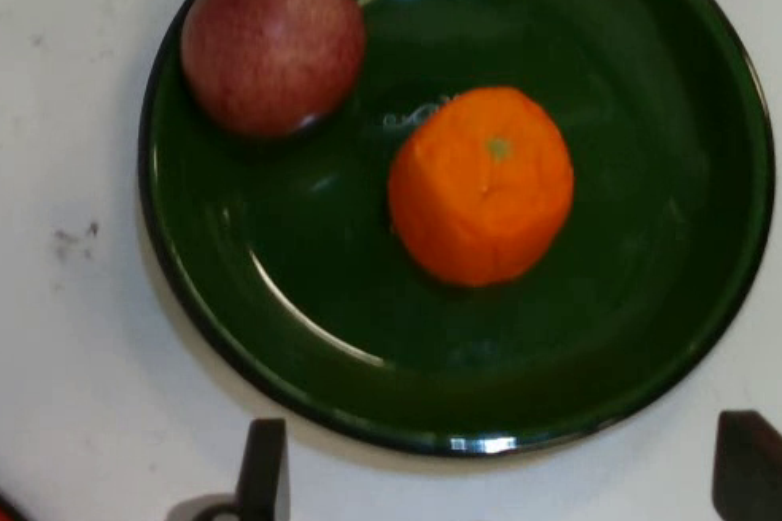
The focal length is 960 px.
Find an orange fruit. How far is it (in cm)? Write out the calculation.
Location: (479, 186)
Endpoints: (413, 259), (553, 120)
Apparent size = sqrt((553 - 413)^2 + (259 - 120)^2) = 197 px
Real size ≈ 6.9 cm
Depth = focal length * real size / apparent size = 960 * 6.9 / 197 = 33.6 cm
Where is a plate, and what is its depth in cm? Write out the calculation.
Location: (290, 296)
Endpoints: (137, 177), (774, 177)
Apparent size = 774 - 137 = 637 px
Real size ≈ 22.6 cm
Depth = focal length * real size / apparent size = 960 * 22.6 / 637 = 34.1 cm
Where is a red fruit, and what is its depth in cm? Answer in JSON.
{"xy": [274, 43], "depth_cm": 32.7}
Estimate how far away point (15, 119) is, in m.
0.383
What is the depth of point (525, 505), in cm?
33.5
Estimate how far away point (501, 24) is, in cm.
39.3
